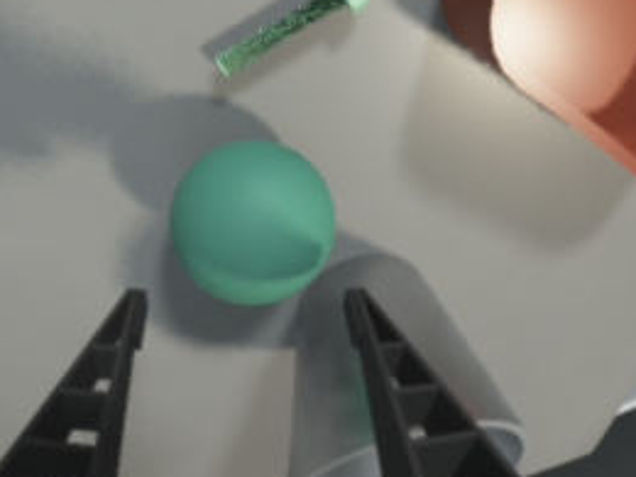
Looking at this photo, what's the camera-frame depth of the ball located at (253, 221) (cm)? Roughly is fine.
14 centimetres

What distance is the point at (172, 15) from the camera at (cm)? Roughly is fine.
15 centimetres

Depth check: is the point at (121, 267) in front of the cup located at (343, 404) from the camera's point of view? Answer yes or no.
No

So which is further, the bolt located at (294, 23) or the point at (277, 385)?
The point at (277, 385)

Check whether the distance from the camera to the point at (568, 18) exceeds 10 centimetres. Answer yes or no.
Yes

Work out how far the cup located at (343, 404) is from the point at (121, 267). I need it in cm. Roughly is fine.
11 centimetres

